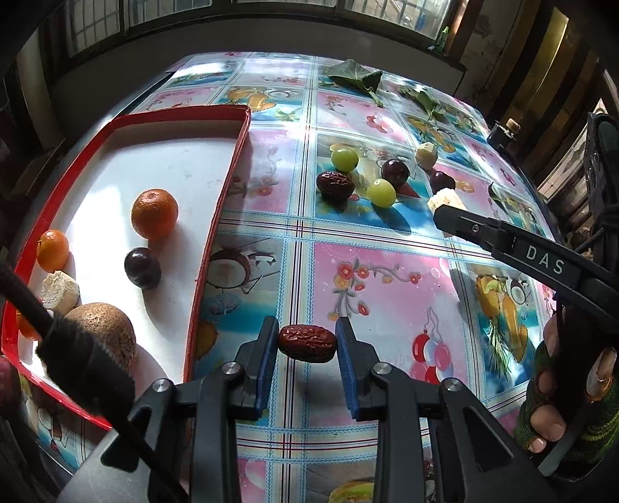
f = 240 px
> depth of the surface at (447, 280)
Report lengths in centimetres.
17.6 cm
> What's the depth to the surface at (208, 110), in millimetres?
210 mm
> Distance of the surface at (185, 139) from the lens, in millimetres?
213 mm
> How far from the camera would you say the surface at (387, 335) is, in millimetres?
148 mm
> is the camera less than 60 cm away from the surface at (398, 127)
yes
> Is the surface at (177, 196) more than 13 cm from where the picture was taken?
yes
